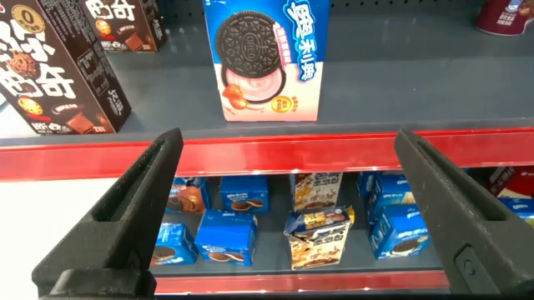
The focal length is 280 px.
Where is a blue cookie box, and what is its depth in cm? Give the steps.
Pixel: (267, 57)
Edges: (213, 60), (324, 60)
Span in the image = 324 - 213 = 111 px
Actual span ≈ 9.2 cm
Distance from the camera = focal length · actual span / span in the image = 280 · 9.2 / 111 = 23.2 cm
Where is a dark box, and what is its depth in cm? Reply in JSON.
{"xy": [57, 71], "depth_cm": 22.2}
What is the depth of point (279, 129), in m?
0.26
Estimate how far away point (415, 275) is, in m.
0.55
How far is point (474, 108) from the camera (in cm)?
27.0
